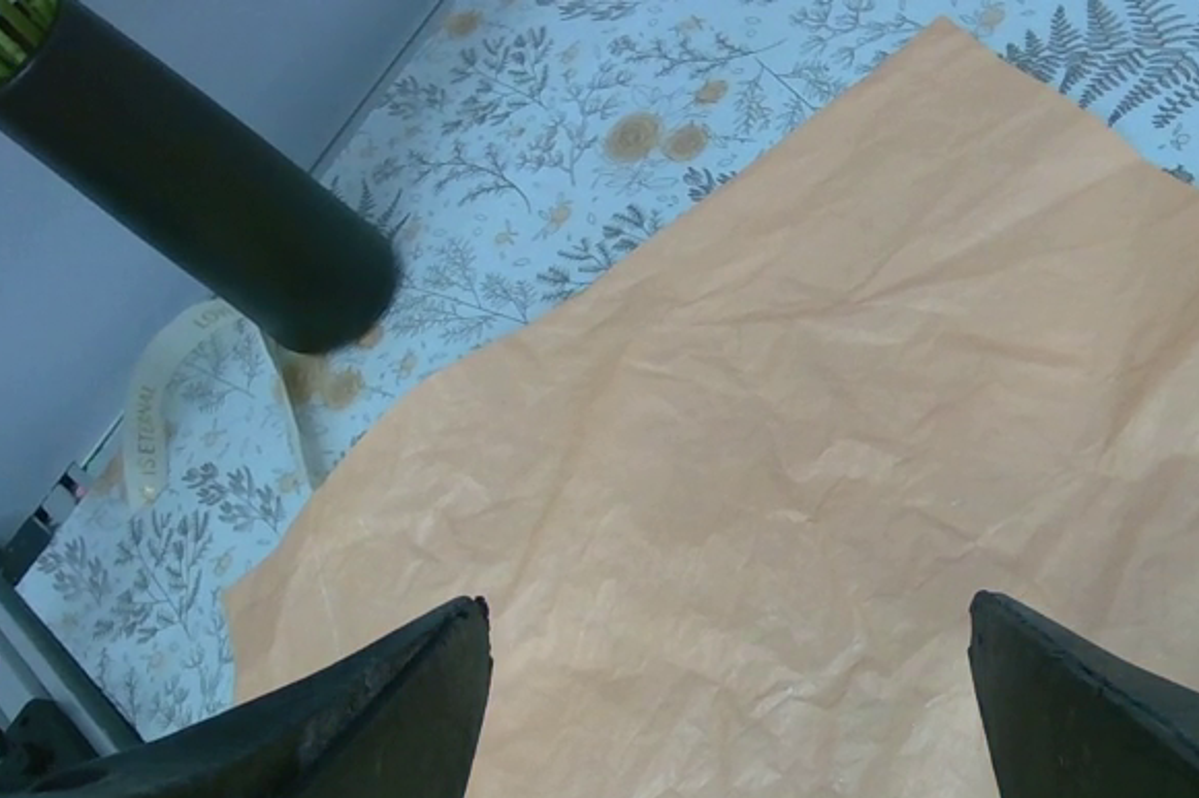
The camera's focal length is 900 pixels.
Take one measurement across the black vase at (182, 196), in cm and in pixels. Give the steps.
Real size ≈ 8.2 cm
Endpoints: (147, 243), (238, 123)
Size in pixels = sqrt((238 - 147)^2 + (243 - 123)^2) = 151 px
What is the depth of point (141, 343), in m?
0.70
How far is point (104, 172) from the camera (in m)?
0.44
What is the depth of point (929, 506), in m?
0.39
